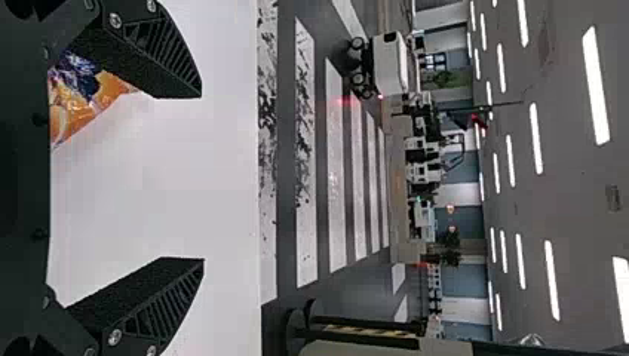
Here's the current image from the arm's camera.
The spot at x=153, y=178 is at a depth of 1.4 ft.
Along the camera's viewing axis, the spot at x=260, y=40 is 7.2 ft out.
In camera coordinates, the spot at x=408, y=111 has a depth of 24.6 ft.
